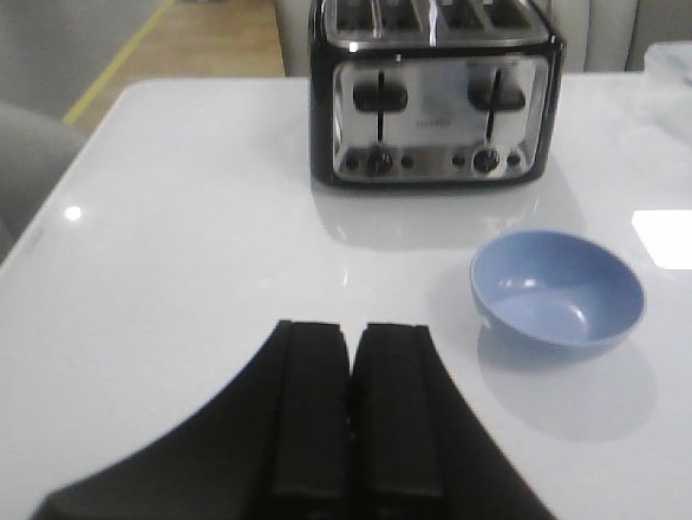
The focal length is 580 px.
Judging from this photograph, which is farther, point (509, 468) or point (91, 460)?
point (91, 460)

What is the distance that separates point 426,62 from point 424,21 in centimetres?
8.4

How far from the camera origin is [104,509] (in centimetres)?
6.3

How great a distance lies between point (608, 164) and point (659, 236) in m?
0.137

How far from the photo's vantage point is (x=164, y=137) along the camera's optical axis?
2.497ft

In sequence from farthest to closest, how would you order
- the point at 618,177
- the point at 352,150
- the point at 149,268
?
the point at 618,177 > the point at 352,150 > the point at 149,268

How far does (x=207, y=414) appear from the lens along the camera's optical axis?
0.084 m

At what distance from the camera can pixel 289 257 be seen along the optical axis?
1.911ft

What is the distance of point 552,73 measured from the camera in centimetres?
56.1

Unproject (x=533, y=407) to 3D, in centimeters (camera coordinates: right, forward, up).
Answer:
(14.4, 45.0, -11.2)

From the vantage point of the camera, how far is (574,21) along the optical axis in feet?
4.018

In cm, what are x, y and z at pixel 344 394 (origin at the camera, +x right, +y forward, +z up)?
(0.0, 9.4, -2.1)

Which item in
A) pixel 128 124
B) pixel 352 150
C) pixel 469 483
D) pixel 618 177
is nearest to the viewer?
pixel 469 483

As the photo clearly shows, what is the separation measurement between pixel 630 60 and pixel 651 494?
1.208m

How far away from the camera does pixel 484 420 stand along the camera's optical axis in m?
0.443

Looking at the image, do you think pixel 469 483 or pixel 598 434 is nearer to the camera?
pixel 469 483

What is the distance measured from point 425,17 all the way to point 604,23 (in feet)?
2.786

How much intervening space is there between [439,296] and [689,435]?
21.8 centimetres

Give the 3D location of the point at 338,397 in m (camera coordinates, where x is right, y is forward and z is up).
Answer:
(-0.001, 0.093, -0.022)

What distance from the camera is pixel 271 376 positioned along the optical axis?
9.6cm

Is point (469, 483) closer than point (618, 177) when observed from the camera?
Yes

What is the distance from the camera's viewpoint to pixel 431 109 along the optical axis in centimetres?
58.7

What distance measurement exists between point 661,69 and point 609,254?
39.7cm
